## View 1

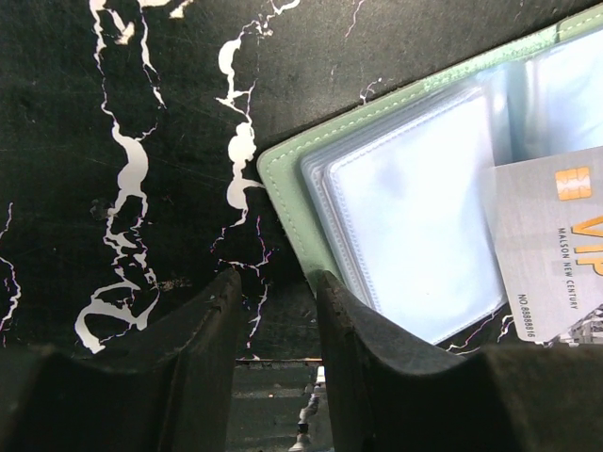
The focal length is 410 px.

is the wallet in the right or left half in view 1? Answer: right
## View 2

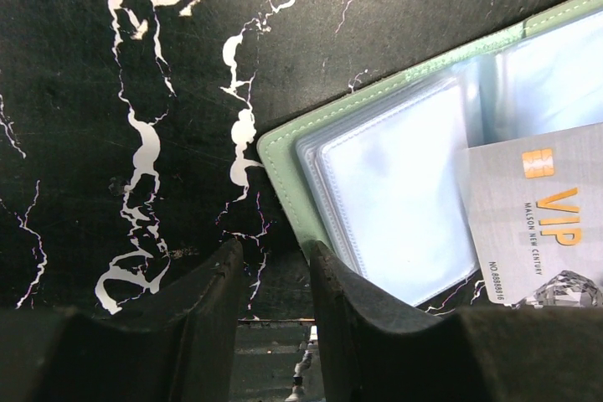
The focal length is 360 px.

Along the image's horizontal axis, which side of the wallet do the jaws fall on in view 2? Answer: left
